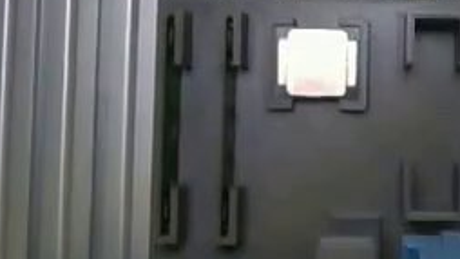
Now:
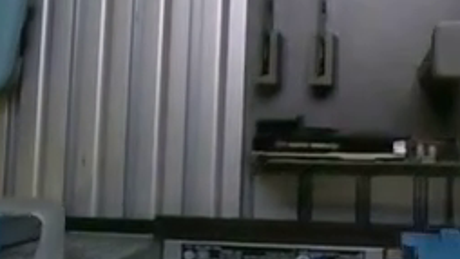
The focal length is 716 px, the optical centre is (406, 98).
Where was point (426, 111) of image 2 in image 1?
out of view
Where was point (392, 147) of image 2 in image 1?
out of view
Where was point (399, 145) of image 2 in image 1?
out of view
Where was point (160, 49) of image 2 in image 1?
[59, 198]
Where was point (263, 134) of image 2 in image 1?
out of view
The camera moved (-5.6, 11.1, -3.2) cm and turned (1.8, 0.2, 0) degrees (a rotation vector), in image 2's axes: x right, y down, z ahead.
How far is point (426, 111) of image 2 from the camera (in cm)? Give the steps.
Same point in image 1: out of view, so can't triangulate
Depth ≈ 47.8 cm
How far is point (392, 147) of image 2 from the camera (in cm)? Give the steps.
Same point in image 1: out of view, so can't triangulate
Depth ≈ 40.9 cm
